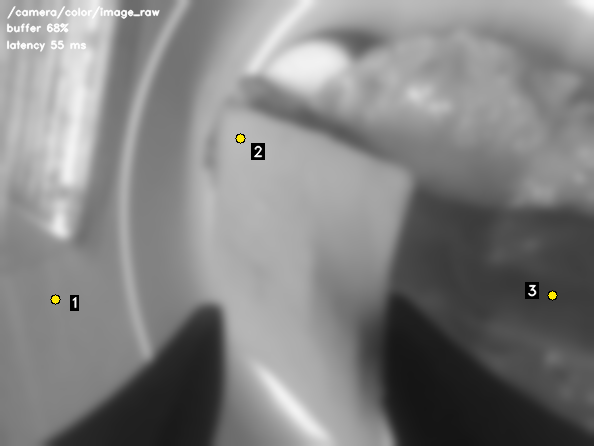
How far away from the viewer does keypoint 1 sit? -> The range from the camera to keypoint 1 is 288 millimeters.
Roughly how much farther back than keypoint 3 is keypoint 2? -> The depth gap between keypoint 3 and the farther keypoint 2 is 34 millimeters.
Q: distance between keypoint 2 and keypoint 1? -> Straight-line distance, keypoint 2 to keypoint 1: 178 millimeters.
